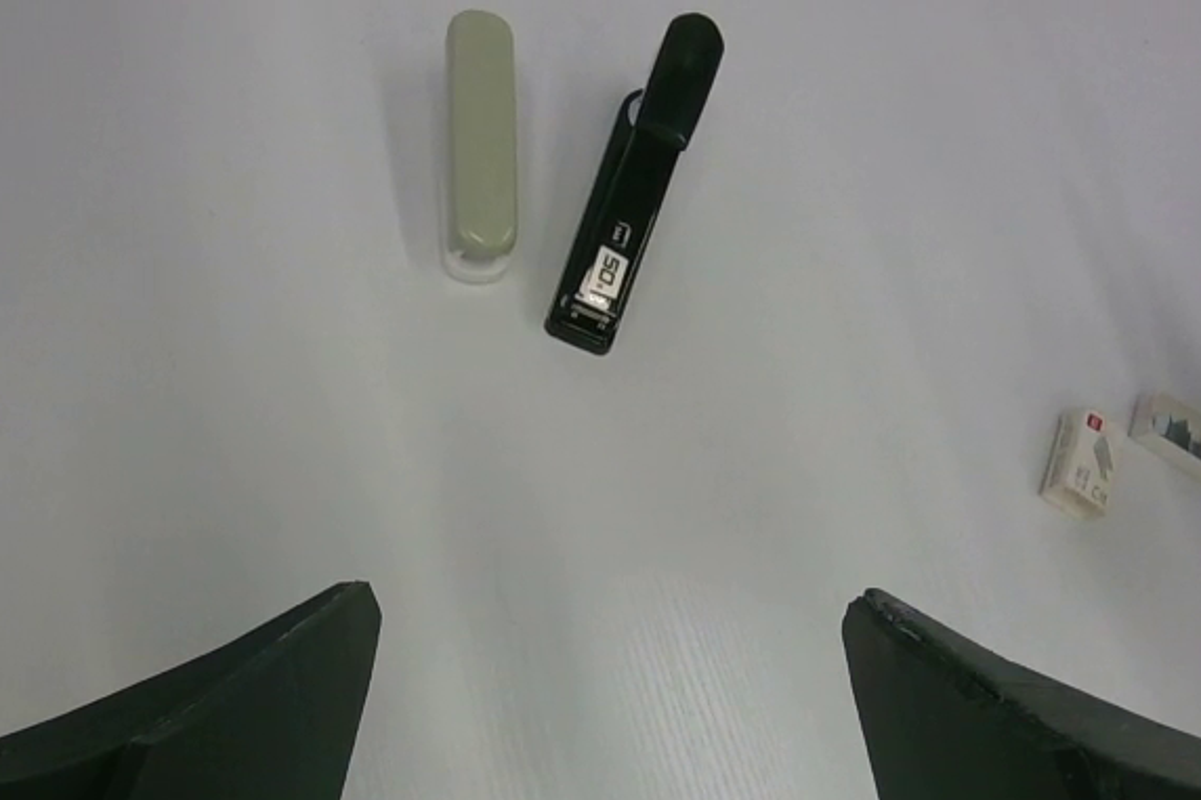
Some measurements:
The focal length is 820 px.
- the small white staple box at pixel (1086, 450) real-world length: 58 mm
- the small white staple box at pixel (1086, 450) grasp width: 34 mm
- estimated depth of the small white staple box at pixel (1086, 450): 427 mm
